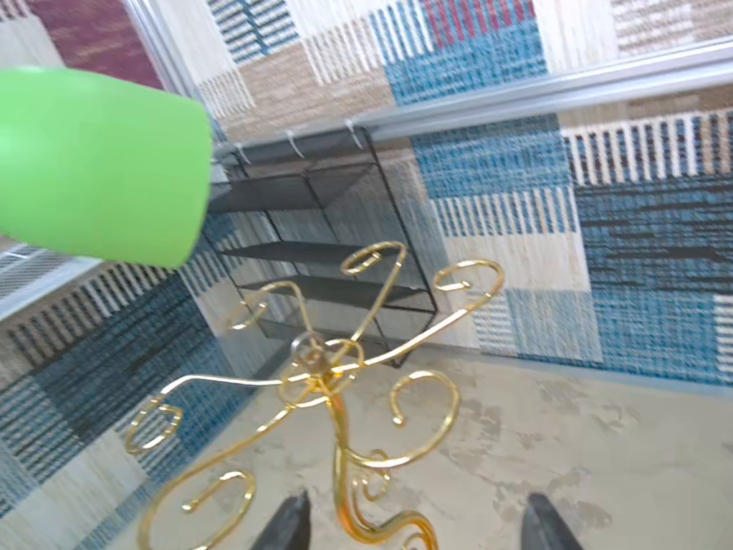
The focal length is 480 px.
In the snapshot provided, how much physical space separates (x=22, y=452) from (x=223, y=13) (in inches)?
26.11

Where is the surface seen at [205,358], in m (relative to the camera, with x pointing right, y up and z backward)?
(-0.297, -0.145, -0.955)

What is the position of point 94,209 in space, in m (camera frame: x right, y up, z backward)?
(-0.114, 0.027, -0.217)

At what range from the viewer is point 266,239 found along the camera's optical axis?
38.25 inches

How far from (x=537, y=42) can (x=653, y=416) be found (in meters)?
0.430

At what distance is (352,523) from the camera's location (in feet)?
1.074

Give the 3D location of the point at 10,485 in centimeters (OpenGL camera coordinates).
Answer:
(-49.2, -27.2, -74.6)

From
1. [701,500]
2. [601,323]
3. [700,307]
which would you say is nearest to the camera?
[701,500]

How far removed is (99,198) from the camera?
0.216 meters

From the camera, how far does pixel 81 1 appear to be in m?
0.779

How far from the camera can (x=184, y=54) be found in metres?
0.855

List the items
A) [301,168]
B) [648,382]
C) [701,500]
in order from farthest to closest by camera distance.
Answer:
[301,168] → [648,382] → [701,500]

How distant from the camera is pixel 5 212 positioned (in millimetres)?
210

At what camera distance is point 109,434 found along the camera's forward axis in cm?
83.7

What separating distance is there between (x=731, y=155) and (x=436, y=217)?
1.250ft

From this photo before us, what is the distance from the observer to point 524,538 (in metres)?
0.091

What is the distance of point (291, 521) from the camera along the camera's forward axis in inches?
3.44

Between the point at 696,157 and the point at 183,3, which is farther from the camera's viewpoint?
the point at 183,3

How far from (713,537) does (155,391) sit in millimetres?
822

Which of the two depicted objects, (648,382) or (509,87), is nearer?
(509,87)

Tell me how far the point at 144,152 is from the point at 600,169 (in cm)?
49.1

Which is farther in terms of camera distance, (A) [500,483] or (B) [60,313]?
(B) [60,313]

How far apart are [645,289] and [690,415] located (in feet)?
0.475
